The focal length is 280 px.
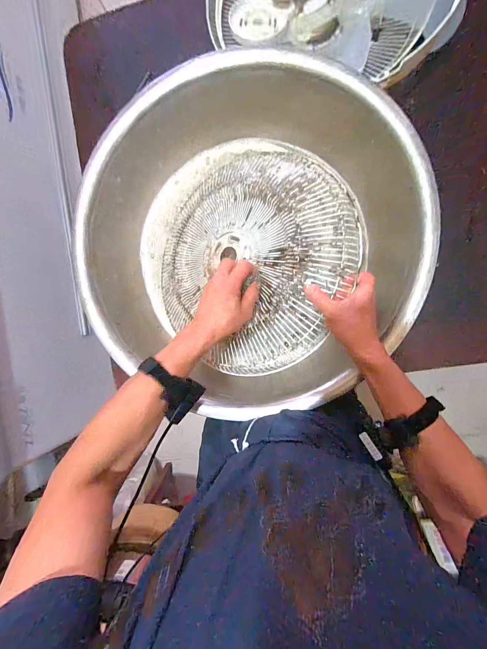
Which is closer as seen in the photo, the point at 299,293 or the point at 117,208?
the point at 299,293

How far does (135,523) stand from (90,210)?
0.545 meters

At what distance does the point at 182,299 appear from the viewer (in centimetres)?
58.3

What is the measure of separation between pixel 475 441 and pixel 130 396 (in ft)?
4.829

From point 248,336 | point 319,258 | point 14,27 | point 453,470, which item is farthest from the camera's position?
point 14,27

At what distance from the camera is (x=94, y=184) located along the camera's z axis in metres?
0.527

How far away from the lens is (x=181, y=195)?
2.056ft

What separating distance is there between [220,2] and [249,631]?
104.8cm

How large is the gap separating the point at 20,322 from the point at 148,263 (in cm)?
58.4

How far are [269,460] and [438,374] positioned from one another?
123.1 cm

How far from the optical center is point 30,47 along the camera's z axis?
1.039 m

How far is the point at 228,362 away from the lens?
0.539 meters

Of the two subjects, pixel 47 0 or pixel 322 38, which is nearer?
pixel 322 38

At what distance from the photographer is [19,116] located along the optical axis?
964 millimetres

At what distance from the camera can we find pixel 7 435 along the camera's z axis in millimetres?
789

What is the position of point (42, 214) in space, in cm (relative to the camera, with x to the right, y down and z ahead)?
(-74.0, -40.4, 104.3)

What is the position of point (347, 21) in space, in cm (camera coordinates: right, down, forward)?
(21.0, -61.1, 57.3)

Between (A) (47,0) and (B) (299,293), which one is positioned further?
(A) (47,0)

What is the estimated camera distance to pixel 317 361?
613 millimetres

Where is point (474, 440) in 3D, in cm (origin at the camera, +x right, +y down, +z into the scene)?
(98.2, 49.2, 120.9)

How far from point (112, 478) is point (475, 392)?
141.9 centimetres

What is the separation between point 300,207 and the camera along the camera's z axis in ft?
1.512

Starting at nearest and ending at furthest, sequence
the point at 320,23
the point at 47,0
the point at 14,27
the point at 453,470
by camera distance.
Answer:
the point at 453,470, the point at 320,23, the point at 14,27, the point at 47,0
